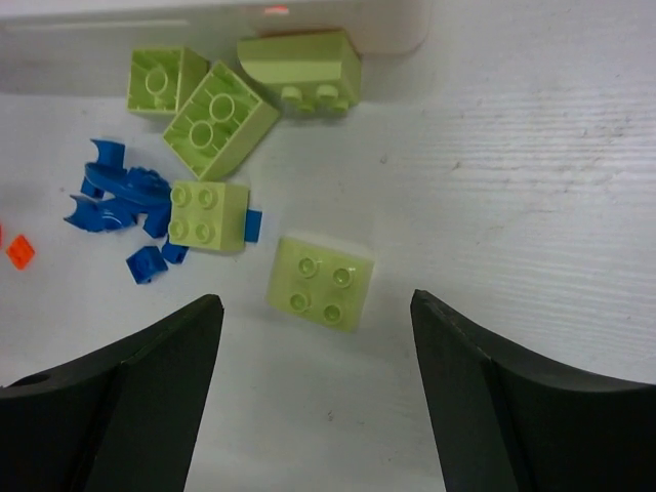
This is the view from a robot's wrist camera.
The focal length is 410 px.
(1) With the gripper fingers opening to 7cm, is the green brick @ (320, 284) narrow enough to fit between them? (yes/no)
Solution: yes
(2) In the photo, is the green brick @ (320, 284) further right or further left than the orange lego @ (18, 251)?
Solution: right
